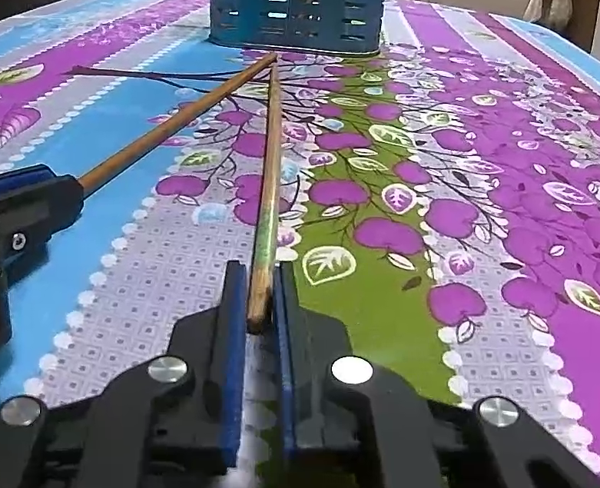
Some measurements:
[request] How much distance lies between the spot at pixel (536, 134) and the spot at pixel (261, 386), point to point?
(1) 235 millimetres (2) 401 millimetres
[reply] 1
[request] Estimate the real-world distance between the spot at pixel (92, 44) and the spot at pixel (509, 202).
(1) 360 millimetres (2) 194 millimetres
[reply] 1
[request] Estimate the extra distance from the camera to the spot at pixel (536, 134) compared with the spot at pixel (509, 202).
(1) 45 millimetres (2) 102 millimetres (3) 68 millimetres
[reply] 3
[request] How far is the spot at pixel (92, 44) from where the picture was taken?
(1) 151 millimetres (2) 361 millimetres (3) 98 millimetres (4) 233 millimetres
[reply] 2
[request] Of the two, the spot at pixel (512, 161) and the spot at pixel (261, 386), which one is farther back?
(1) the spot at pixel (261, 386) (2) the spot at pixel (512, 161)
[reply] 2
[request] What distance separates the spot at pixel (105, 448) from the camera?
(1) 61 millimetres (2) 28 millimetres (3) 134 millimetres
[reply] 1
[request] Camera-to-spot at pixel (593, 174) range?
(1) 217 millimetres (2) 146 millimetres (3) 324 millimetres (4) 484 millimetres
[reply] 1
